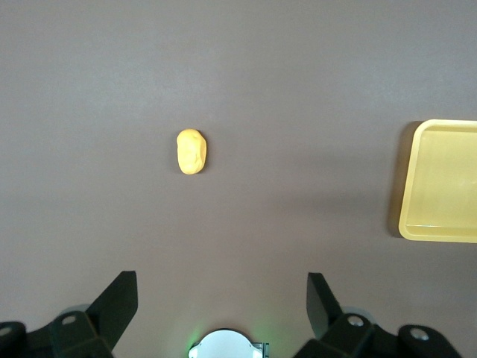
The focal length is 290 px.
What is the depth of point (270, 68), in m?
0.589
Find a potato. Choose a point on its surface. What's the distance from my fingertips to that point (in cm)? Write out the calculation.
Where the fingertips would meet: pixel (222, 291), depth ≈ 16.4 cm
Potato: pixel (191, 151), depth ≈ 57.9 cm
Forward = object depth - fingertip depth = 57.9 - 16.4 = 41.5 cm
Right of the fingertips ≈ -8.8 cm
Down from the fingertips ≈ -12.3 cm
Distance = sqrt(forward^2 + right^2 + down^2) = sqrt(41.5^2 + (-8.8)^2 + (-12.3)^2) = 44.2 cm
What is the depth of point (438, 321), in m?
0.686
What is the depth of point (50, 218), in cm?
67.6
